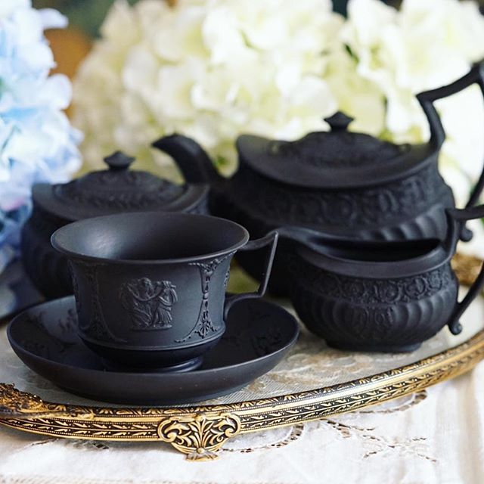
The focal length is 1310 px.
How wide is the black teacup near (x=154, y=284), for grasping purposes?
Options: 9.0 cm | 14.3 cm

9.0 cm

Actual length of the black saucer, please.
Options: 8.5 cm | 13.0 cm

13.0 cm

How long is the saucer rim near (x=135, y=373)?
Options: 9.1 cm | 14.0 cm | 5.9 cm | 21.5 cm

14.0 cm

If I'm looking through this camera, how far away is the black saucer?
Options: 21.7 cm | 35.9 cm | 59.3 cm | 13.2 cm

59.3 cm

